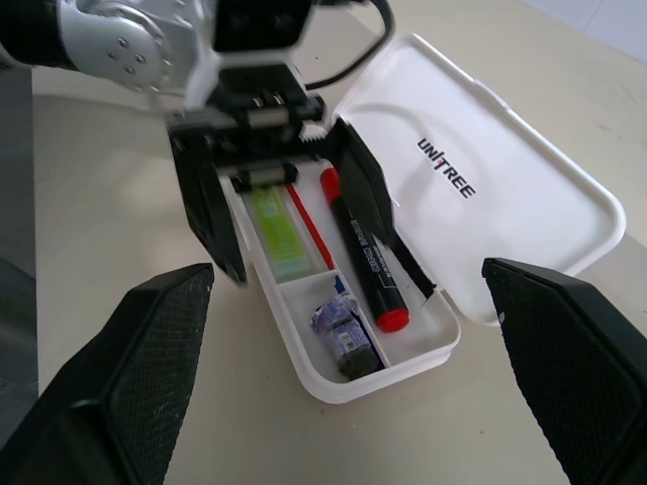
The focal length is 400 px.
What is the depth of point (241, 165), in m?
0.193
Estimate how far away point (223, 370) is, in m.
0.177
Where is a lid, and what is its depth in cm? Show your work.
Position in the image: (481, 189)
Endpoints: (409, 250), (522, 120)
Size in pixels = √((522 − 409)² + (250 − 120)²) = 172 px
Actual size ≈ 8.1 cm
Distance from the camera = focal length × actual size ÷ size in pixels = 400 × 8.1 ÷ 172 = 18.8 cm
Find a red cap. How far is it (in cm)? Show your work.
Position in the image: (394, 320)
Endpoints: (380, 328), (408, 314)
Size in pixels = √((408 − 380)² + (328 − 314)²) = 31 px
Actual size ≈ 1.5 cm
Distance from the camera = focal length × actual size ÷ size in pixels = 400 × 1.5 ÷ 31 = 19.4 cm
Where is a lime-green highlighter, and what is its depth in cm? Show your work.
Position in the image: (286, 253)
Endpoints: (261, 240), (295, 227)
Size in pixels = √((295 − 261)² + (240 − 227)²) = 36 px
Actual size ≈ 1.9 cm
Distance from the camera = focal length × actual size ÷ size in pixels = 400 × 1.9 ÷ 36 = 21.1 cm
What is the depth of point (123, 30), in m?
0.207
